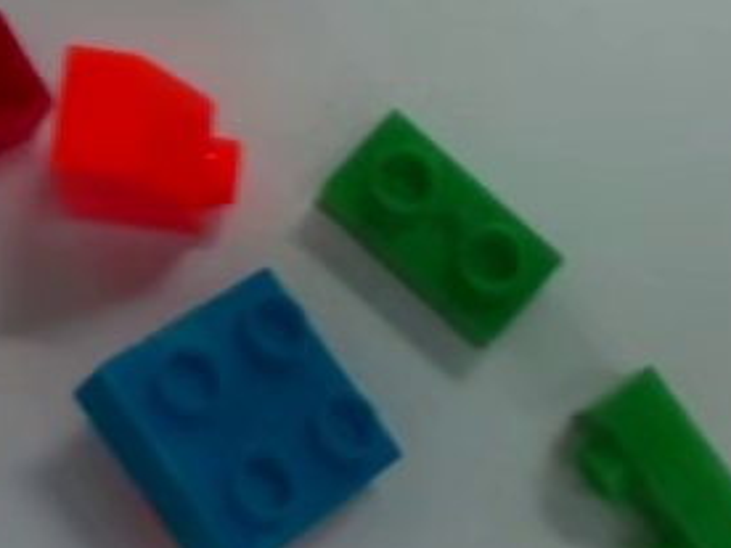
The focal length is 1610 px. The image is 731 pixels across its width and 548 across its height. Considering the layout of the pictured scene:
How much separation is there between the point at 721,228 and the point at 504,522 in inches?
2.05

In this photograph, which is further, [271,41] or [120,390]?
[271,41]

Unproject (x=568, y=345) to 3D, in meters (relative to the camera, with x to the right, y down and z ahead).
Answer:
(0.028, 0.010, 0.226)

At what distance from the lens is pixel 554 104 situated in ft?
0.761

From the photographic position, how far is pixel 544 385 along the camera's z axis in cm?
22.5

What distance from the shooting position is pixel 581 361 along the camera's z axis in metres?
0.226

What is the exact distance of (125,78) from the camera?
195 mm

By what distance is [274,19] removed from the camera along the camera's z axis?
230 millimetres

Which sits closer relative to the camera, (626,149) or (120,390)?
(120,390)

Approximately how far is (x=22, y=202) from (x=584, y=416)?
8.2 cm

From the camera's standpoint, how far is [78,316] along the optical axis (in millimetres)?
220

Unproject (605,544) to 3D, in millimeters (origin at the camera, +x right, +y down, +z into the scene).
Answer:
(32, 36, 222)

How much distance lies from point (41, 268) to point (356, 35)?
5.6cm

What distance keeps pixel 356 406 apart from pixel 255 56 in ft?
0.177

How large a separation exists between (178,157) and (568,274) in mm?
59

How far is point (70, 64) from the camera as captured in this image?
0.638 ft

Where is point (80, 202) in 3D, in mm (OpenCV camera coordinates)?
(-38, -9, 211)

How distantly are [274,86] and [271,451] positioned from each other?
5.7 cm

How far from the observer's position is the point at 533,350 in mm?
226

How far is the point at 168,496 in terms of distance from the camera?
0.644 feet
